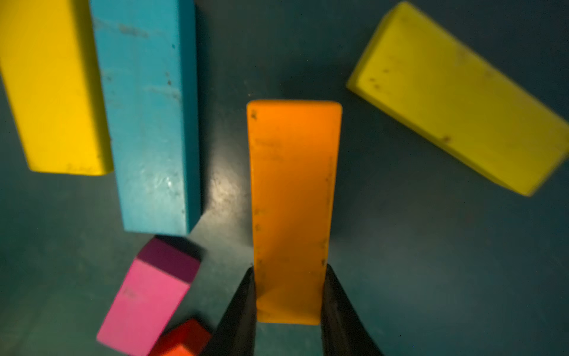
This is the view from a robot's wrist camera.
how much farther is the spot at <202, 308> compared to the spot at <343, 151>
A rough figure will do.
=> 1 inch
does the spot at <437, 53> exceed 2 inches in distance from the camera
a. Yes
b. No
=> a. Yes
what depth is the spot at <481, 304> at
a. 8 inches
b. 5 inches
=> b. 5 inches
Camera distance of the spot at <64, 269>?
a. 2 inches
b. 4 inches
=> b. 4 inches
